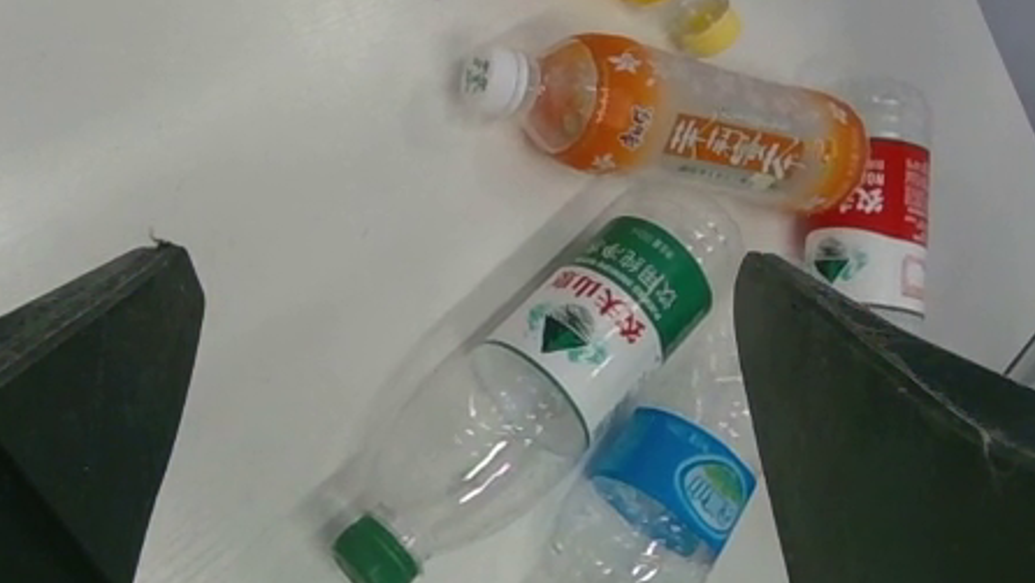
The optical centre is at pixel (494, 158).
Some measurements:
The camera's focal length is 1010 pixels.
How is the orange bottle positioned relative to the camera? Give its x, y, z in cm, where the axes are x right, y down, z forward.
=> (5.8, -2.0, 43.6)
